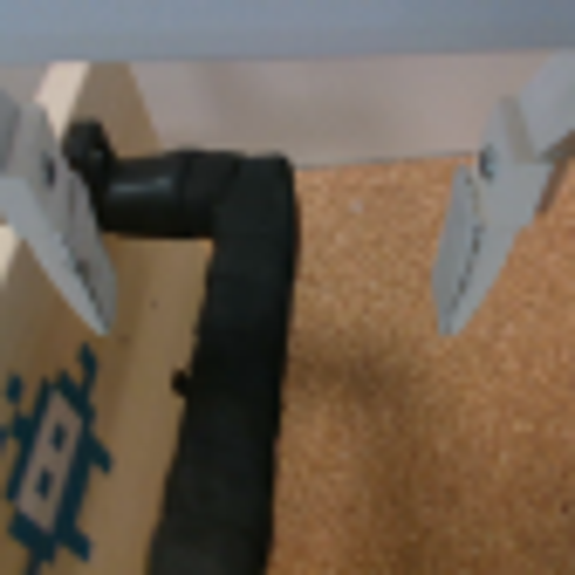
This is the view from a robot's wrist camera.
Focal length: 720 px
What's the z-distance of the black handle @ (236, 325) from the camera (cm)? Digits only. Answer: 21.2
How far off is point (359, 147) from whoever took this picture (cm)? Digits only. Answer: 46.5
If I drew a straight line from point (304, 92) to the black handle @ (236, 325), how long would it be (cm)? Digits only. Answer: 27.3
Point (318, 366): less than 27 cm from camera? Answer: no
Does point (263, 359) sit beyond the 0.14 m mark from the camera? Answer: yes
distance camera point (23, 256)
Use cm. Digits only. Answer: 22.3
